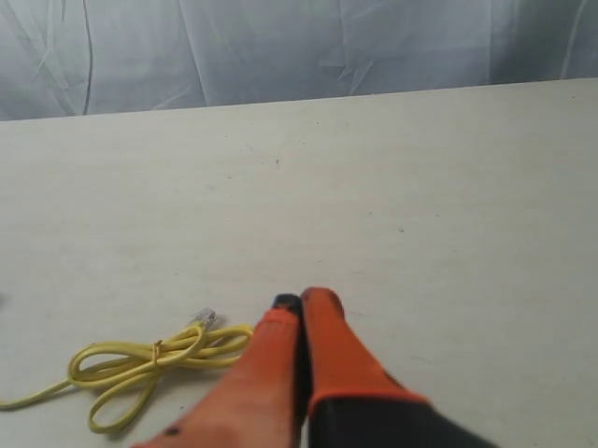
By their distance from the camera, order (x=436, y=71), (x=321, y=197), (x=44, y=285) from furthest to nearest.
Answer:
1. (x=436, y=71)
2. (x=321, y=197)
3. (x=44, y=285)

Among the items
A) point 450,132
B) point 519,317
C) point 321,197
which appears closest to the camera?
point 519,317

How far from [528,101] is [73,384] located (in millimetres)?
588

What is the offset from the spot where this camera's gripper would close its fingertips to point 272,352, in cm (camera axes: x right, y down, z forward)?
(-0.6, -0.6, -3.3)

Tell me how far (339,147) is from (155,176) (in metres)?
0.22

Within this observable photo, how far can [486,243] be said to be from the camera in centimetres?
38.7

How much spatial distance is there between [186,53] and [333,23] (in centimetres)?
24.8

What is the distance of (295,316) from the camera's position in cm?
10.1

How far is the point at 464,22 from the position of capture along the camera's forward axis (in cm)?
70.3

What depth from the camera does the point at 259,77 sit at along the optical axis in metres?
0.79

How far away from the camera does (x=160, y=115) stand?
68.5cm

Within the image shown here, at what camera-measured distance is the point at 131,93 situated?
2.713 ft

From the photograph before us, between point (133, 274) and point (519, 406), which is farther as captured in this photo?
point (133, 274)

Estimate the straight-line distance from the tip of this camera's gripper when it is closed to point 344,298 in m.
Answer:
0.24

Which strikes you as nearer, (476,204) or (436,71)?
(476,204)

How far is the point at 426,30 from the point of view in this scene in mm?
715

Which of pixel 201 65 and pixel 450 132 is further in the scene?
pixel 201 65

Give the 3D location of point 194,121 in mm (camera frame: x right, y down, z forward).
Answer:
(-146, -117, 654)

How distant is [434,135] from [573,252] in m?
0.22

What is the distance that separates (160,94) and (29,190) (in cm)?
34.7

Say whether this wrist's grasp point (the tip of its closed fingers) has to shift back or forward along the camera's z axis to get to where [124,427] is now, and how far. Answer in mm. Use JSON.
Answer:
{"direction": "forward", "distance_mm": 161}

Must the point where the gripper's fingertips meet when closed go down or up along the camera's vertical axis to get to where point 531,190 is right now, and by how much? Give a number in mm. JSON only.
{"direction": "up", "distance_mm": 46}

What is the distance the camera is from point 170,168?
1.793ft

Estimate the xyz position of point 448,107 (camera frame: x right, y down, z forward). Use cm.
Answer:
(19.8, -12.7, 60.8)

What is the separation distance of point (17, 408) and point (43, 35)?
26.57 inches

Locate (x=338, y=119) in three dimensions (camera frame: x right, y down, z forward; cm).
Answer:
(5.4, -11.4, 61.5)

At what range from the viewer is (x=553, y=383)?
0.918 ft
